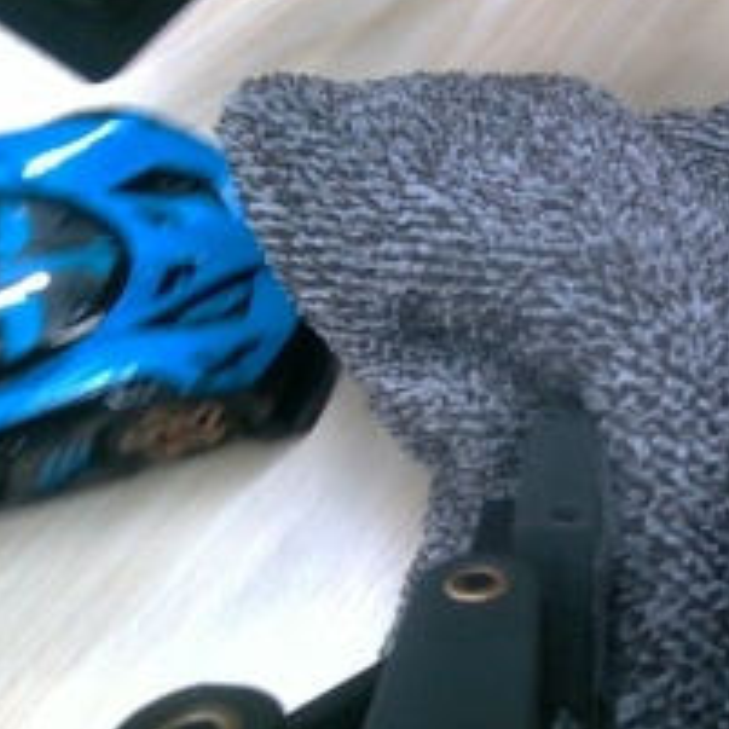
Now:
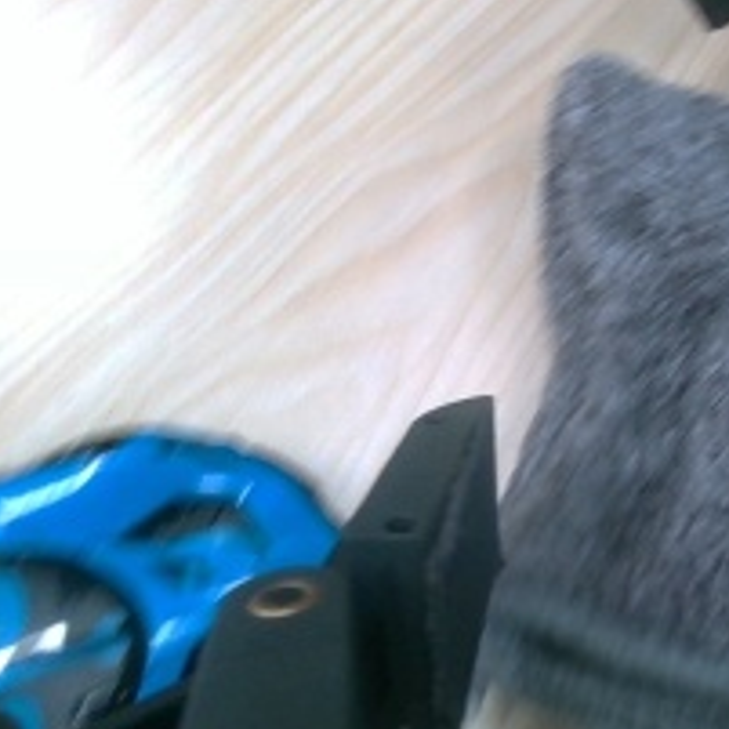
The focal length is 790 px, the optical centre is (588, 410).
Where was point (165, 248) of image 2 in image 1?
hidden
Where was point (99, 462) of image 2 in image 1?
[106, 126]
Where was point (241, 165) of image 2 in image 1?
out of view
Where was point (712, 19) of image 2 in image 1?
out of view
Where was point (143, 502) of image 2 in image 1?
[142, 160]
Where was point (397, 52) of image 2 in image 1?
out of view
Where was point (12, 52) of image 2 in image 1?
out of view
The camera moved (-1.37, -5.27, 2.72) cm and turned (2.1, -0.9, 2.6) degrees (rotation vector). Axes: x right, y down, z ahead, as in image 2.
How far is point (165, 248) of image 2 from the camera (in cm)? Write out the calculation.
Same point in image 1: hidden, so can't triangulate
Depth by eye ≈ 17.7 cm
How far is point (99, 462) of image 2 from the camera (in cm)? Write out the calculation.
Same point in image 1: (106, 126)
Lens distortion: small
Corrected for the turn = (106, 126) rotated by (-2.1, 0.9, -2.6) degrees = (117, 182)
Shift in y = 182 − 462 = -280 px
Pixels from centre = 182 − 410 = -228 px
Depth = (focal length × move down − pixels from centre × move ahead) / shift = (790 × (-5.27) − (-228) × 2.72) / (-280) = (-4163.3 − (-620.16)) / (-280) = -3543.14 / (-280) = 12.7 cm
